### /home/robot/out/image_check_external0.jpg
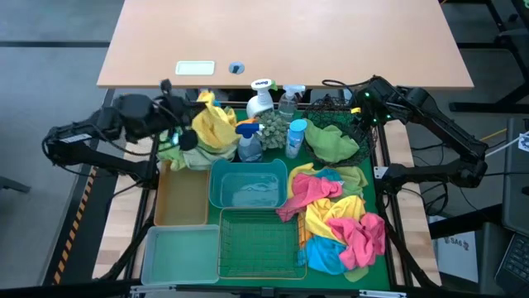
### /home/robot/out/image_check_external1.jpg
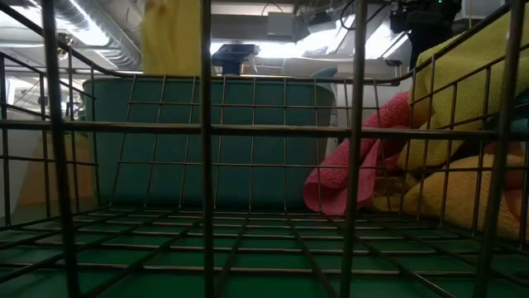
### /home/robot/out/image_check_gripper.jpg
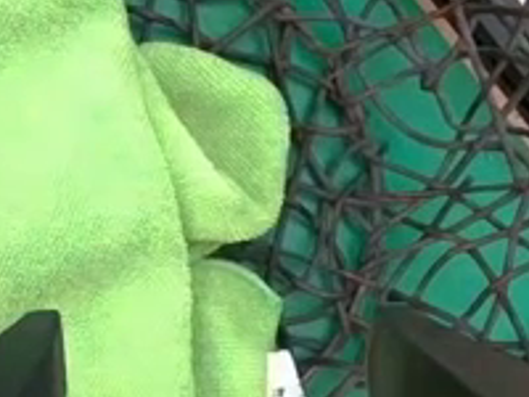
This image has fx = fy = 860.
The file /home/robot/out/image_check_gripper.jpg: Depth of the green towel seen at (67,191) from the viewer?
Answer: 10 inches
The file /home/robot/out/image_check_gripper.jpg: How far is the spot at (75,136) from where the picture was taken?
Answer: 10 inches
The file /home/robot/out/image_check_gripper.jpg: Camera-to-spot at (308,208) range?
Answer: 14 inches
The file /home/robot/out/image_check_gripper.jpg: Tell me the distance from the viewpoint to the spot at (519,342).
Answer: 15 inches
